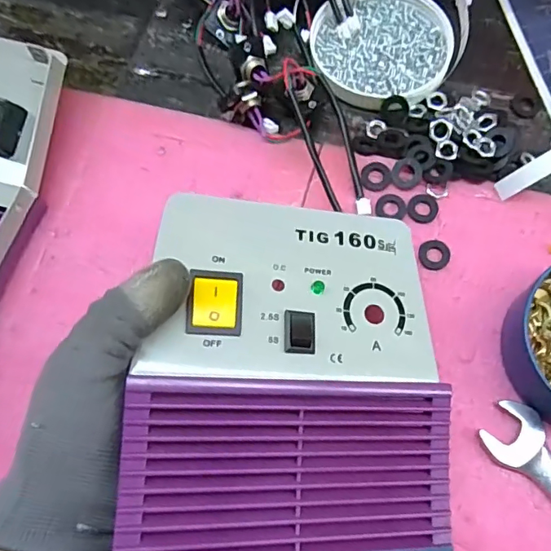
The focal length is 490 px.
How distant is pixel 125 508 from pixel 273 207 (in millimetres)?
156

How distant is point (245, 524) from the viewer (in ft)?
0.669

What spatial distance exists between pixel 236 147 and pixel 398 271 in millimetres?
146

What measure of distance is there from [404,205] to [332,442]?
163 mm

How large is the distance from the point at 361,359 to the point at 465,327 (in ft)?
0.281

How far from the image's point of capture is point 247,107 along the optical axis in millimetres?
335

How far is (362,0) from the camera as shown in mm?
374

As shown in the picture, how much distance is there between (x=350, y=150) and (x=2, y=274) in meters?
0.225

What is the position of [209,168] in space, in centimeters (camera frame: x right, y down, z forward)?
(-4.2, -6.9, 33.8)

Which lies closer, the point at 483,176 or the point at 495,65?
the point at 483,176

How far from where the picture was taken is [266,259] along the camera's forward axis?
0.812ft

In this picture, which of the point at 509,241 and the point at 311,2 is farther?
the point at 311,2

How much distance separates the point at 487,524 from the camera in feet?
0.768

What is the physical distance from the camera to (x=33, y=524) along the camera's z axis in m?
0.206

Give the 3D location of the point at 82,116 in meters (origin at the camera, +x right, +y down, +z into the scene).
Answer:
(-0.128, -0.105, 0.361)

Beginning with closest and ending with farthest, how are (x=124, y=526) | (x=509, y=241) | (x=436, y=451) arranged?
(x=124, y=526), (x=436, y=451), (x=509, y=241)

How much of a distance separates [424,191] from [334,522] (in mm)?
208

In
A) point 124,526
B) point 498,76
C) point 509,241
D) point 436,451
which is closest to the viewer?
point 124,526

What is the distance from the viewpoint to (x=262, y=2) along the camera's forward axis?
36.9 centimetres

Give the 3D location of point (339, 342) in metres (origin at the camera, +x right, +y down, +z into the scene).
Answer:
(0.032, 0.033, 0.235)

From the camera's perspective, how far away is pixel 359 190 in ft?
1.031

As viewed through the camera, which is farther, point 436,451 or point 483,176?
point 483,176

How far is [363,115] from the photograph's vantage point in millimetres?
346
